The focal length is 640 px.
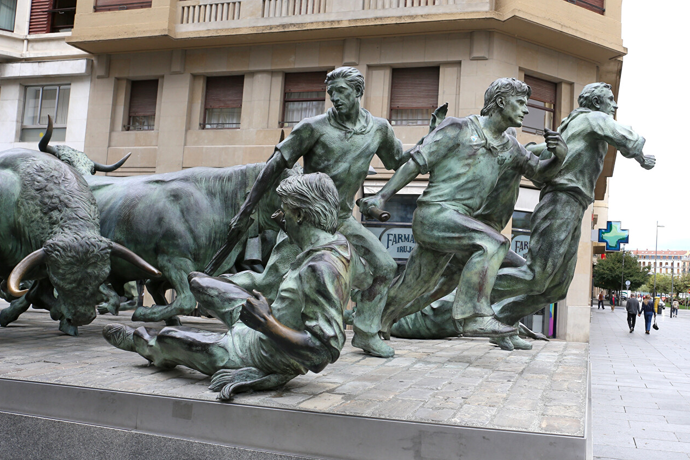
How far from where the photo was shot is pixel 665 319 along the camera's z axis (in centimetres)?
3956

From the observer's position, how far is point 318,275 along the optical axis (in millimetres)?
2889

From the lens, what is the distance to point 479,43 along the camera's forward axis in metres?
15.2

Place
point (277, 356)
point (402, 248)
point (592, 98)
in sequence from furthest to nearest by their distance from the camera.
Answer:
1. point (402, 248)
2. point (592, 98)
3. point (277, 356)

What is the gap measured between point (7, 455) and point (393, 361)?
7.99ft

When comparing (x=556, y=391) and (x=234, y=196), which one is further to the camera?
(x=234, y=196)

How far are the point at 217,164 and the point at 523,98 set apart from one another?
13068 millimetres

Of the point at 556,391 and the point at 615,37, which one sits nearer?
the point at 556,391

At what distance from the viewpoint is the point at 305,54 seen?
16592mm

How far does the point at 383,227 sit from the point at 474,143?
435 inches

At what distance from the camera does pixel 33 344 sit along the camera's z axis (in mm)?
4915

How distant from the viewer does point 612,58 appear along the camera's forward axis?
53.4 ft

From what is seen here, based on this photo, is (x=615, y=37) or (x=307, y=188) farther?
(x=615, y=37)

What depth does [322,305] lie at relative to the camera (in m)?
2.89

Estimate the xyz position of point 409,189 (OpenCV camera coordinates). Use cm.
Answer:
(152, -96, 1524)

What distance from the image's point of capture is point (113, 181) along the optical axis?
21.4 feet

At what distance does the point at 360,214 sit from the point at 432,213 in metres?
10.7

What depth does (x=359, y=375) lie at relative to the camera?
381 centimetres

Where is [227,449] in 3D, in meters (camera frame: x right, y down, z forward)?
(-0.52, 0.97, 2.85)

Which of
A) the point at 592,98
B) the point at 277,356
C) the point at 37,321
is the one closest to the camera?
the point at 277,356

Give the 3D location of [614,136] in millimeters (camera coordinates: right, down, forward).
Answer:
(2125, -740, 5085)

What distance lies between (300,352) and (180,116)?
15.6 m

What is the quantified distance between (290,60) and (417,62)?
337 centimetres
